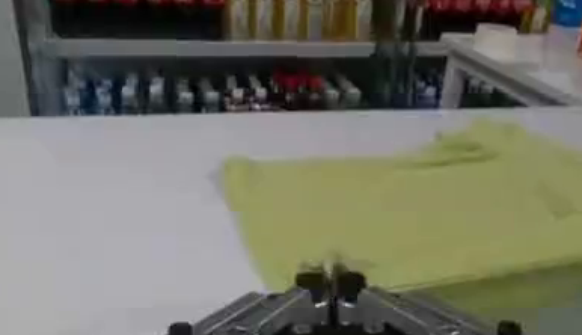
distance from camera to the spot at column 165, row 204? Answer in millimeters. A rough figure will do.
Depth: 469 mm.
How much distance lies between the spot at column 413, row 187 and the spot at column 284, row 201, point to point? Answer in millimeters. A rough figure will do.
144 mm
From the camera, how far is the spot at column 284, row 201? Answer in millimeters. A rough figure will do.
Depth: 485 mm.
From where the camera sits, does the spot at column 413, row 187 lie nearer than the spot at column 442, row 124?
Yes.
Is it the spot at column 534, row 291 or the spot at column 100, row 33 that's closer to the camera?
The spot at column 534, row 291 is nearer the lens.
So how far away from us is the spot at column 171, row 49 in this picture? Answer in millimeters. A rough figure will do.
1298 mm from the camera.
